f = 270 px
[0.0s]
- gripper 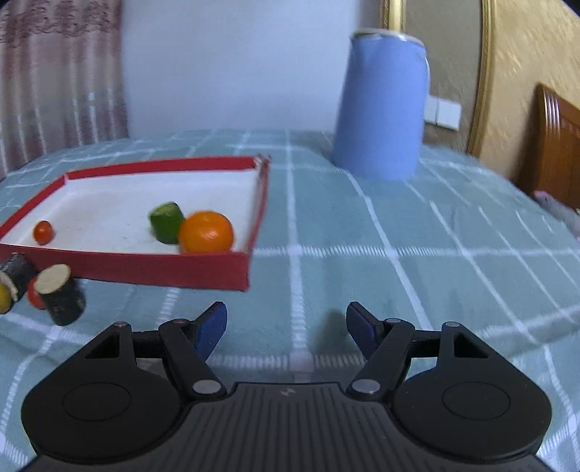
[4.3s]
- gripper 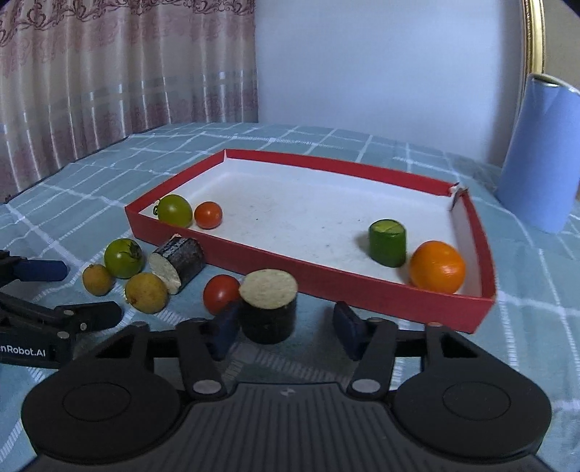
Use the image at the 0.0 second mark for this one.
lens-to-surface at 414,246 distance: 240 mm
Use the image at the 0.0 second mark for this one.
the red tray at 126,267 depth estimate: 171 mm
